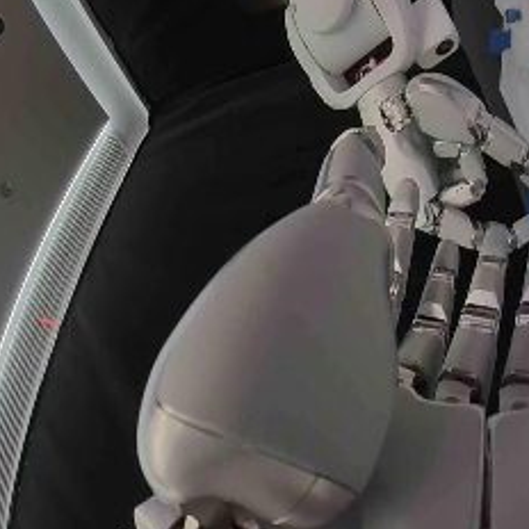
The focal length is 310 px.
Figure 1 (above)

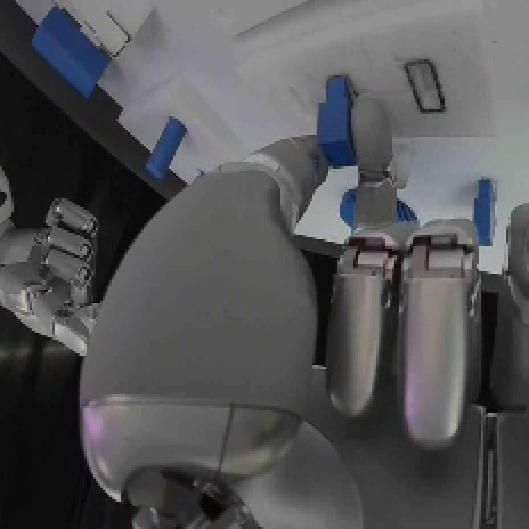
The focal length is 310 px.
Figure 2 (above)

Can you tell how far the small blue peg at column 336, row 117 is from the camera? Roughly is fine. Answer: about 10 cm
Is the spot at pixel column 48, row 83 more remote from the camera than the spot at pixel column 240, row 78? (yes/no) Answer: yes
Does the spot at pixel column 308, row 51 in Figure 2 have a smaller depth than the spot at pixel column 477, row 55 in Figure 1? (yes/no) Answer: yes
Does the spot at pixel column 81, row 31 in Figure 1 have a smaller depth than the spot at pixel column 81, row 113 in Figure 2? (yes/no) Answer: no
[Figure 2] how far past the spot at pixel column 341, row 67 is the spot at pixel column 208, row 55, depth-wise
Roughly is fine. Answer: about 5 cm
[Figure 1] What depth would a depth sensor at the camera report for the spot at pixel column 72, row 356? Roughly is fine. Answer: about 111 cm
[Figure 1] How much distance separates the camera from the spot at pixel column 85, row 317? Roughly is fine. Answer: about 115 cm
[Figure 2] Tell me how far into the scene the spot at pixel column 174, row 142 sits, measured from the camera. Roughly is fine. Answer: about 20 cm
